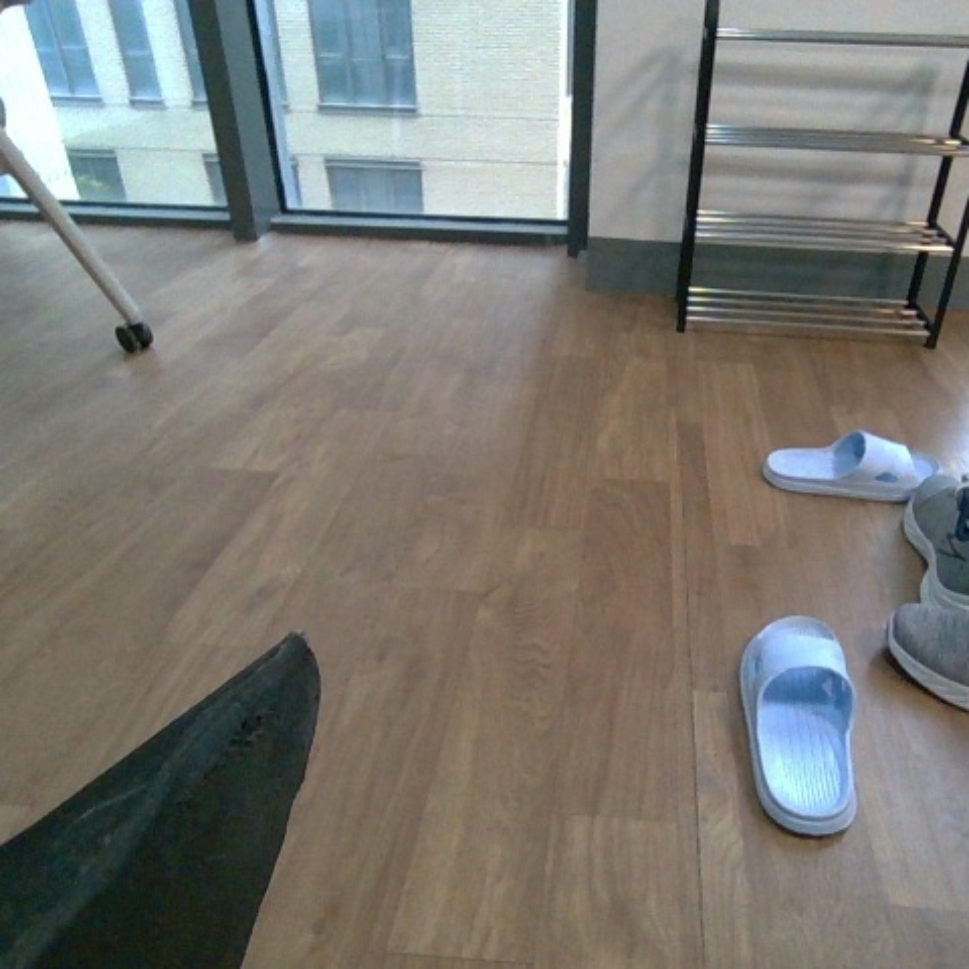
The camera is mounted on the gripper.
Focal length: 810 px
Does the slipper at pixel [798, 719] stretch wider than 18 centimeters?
no
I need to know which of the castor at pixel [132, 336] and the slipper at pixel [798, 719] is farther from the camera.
I'd go with the castor.
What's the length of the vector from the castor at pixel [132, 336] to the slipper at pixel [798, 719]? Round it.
I get 136 centimeters.
